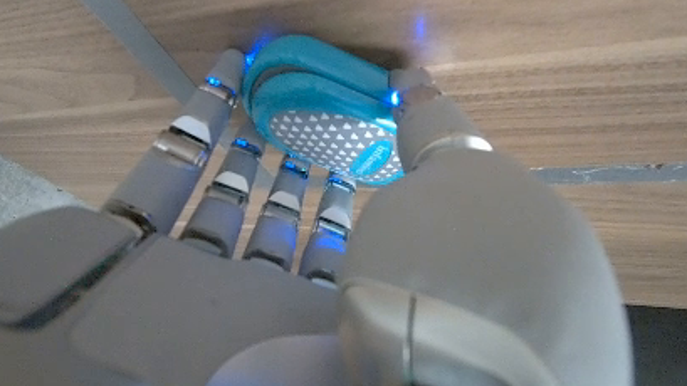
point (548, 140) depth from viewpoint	162 mm.
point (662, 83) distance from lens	131 mm.
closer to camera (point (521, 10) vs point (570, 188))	Point (521, 10).
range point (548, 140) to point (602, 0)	63 mm.
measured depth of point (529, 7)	112 mm.
